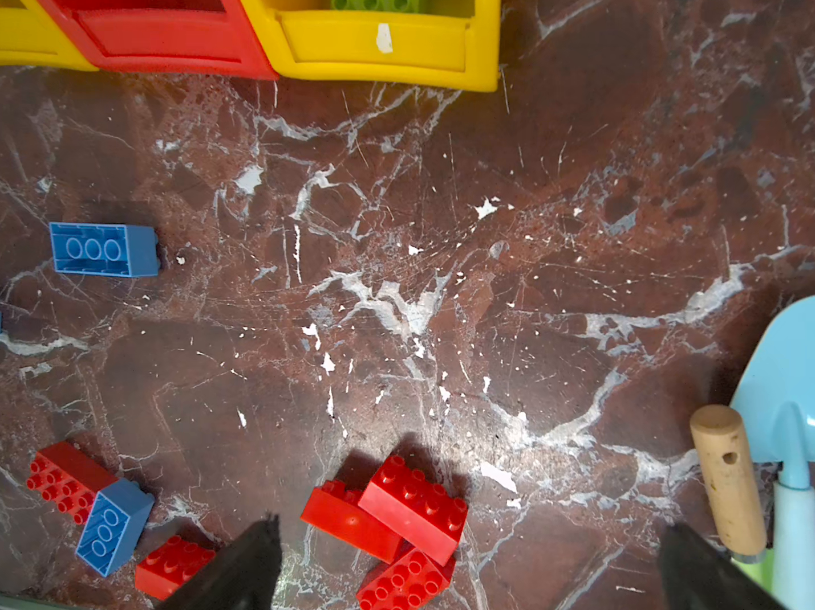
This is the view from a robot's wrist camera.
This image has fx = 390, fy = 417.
### How far is the red bin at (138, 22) displaced sideways from the gripper fingers?
left: 16.8 cm

### How far is the fingertip position from the red lego at (332, 511)?
18.1 cm

### In the left-right direction, how far is the blue brick at (92, 250) from the fingers?
left: 25.0 cm

### How far is the blue brick at (92, 250) from me, looking through this camera?
26.3 cm

### In gripper-forward terms, how far away is the red bin from the tips?
18.7 cm

